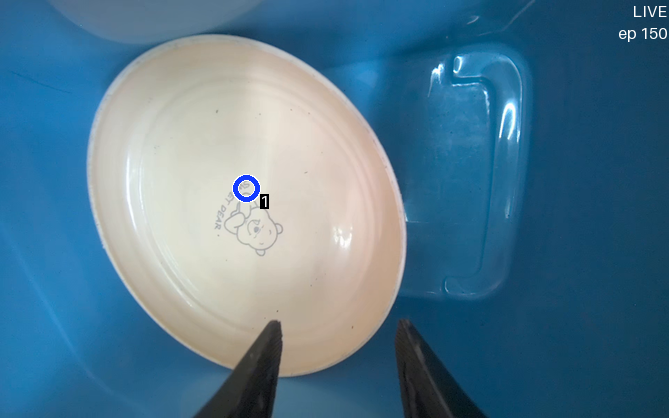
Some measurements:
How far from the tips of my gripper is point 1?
Roughly 108 mm
